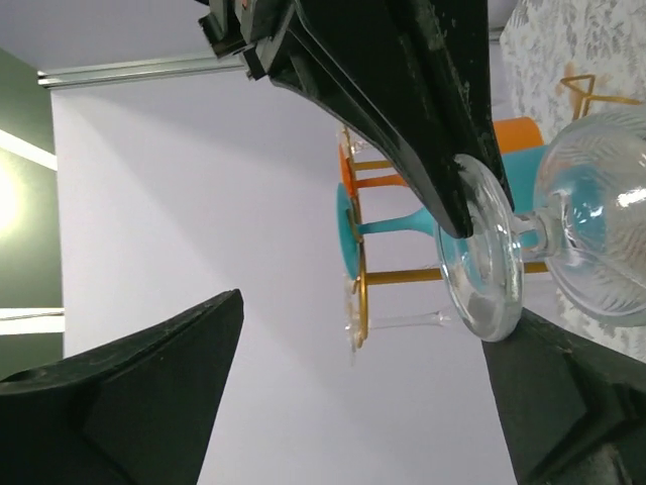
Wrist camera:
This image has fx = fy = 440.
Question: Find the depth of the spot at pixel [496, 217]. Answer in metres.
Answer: 0.110 m.

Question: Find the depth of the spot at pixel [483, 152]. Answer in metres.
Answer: 0.119 m.

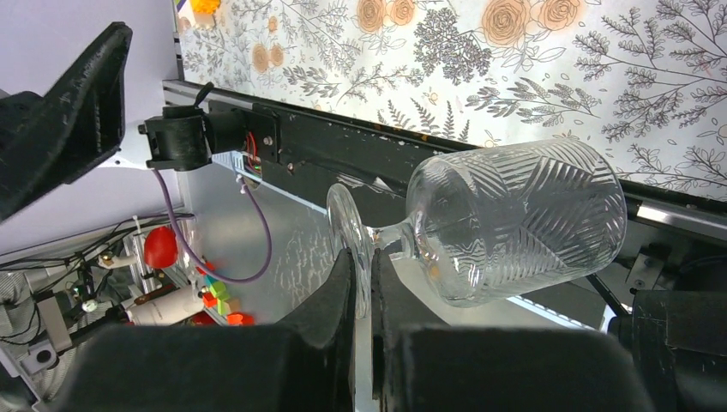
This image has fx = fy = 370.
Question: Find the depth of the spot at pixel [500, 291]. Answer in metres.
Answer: 0.148 m.

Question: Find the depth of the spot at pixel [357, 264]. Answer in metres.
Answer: 0.124 m.

